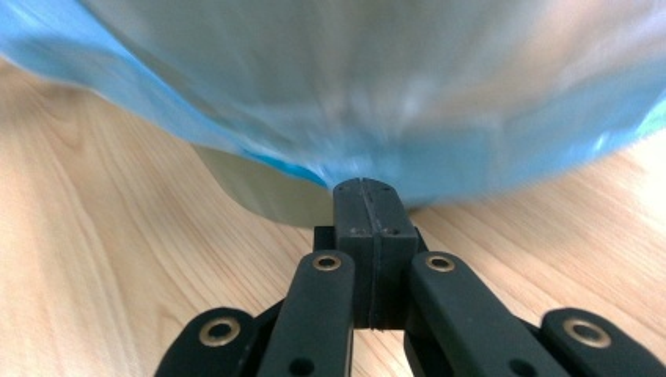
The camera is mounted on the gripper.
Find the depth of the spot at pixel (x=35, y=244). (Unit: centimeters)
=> 17.1 cm
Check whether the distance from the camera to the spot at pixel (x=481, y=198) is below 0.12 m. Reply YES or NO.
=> NO
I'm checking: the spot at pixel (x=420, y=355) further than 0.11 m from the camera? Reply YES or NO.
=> NO
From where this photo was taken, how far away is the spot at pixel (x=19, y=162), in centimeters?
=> 21.5 cm
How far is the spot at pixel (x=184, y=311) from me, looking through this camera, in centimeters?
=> 14.0 cm
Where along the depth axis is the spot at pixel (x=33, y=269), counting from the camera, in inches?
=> 6.4 in
